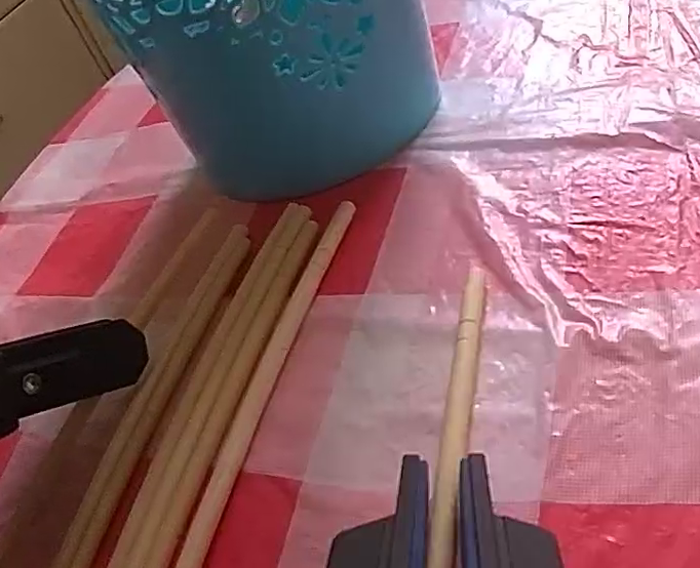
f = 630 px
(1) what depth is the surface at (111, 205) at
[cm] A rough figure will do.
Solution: 27 centimetres
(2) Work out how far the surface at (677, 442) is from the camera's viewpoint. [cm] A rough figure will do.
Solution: 12 centimetres
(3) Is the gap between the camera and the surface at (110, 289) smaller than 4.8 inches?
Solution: nope
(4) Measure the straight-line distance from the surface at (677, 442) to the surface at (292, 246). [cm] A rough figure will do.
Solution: 13 centimetres
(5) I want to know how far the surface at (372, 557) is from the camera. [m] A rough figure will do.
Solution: 0.09 metres
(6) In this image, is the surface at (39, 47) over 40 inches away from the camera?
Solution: yep
